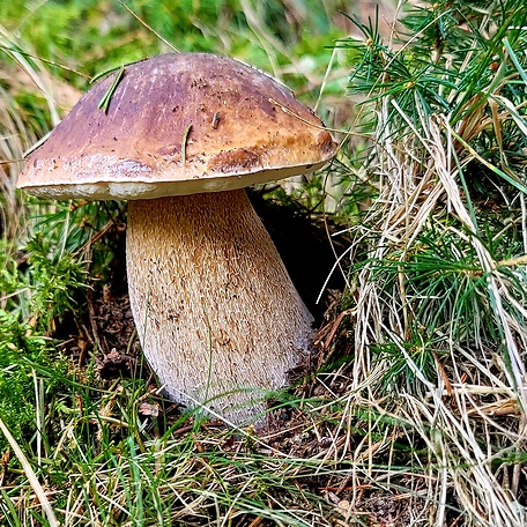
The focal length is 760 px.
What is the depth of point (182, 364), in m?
0.274
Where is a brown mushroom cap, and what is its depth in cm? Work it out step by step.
Pixel: (177, 132)
Endpoints: (29, 155), (316, 116)
Span in pixels = √((316 - 29)² + (155 - 116)²) = 290 px
Actual span ≈ 9.4 cm
Distance from the camera = focal length · actual span / span in pixels = 760 · 9.4 / 290 = 24.6 cm
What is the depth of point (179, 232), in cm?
27.5
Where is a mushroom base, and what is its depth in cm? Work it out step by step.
Pixel: (213, 303)
Endpoints: (173, 197), (259, 421)
Span in pixels = √((259 - 173)² + (421 - 197)²) = 240 px
Actual span ≈ 8.7 cm
Distance from the camera = focal length · actual span / span in pixels = 760 · 8.7 / 240 = 27.5 cm
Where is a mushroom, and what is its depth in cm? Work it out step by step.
Pixel: (194, 216)
Endpoints: (153, 57), (250, 421)
Span in pixels = √((250 - 153)² + (421 - 57)²) = 377 px
Actual span ≈ 13.2 cm
Distance from the camera = focal length · actual span / span in pixels = 760 · 13.2 / 377 = 26.6 cm
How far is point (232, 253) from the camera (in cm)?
27.9
